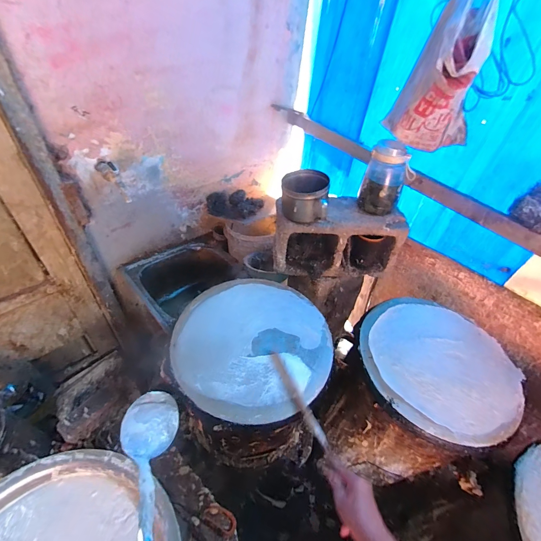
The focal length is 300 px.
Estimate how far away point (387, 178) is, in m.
0.790
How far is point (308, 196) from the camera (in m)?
0.772
